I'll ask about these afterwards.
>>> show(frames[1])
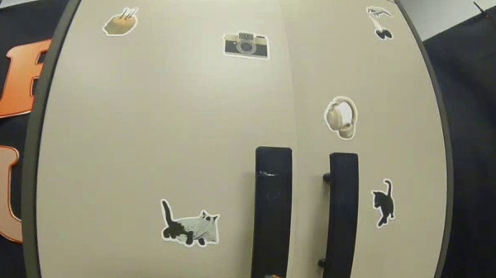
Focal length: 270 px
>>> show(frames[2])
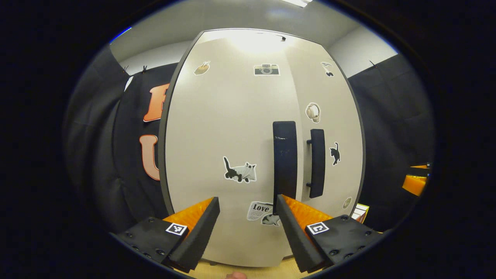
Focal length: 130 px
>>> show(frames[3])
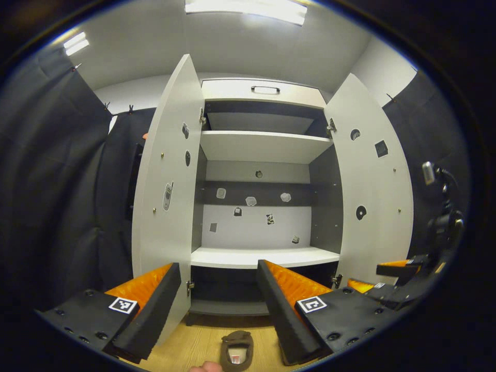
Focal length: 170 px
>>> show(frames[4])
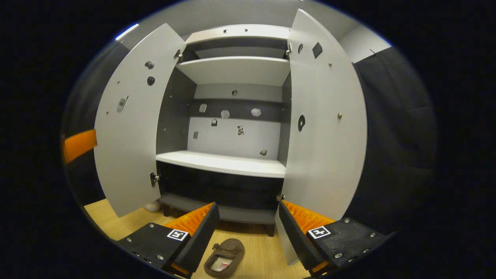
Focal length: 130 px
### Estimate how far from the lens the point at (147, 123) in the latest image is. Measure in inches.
13.3 inches.

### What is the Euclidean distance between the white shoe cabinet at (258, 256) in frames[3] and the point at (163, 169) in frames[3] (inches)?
17.1 inches.

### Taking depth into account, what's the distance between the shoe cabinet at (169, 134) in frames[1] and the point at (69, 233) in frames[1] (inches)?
5.4 inches.

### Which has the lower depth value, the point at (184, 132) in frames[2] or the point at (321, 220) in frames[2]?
The point at (321, 220) in frames[2].

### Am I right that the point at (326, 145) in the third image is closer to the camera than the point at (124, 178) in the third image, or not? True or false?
True.

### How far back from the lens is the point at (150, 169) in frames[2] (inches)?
22.1 inches.

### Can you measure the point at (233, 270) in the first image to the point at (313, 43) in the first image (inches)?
11.0 inches.

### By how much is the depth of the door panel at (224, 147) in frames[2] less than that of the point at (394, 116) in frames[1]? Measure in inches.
3.3 inches.

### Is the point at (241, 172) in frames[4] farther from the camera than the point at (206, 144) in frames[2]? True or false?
True.

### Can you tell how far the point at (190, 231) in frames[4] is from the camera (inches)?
2.8 inches.

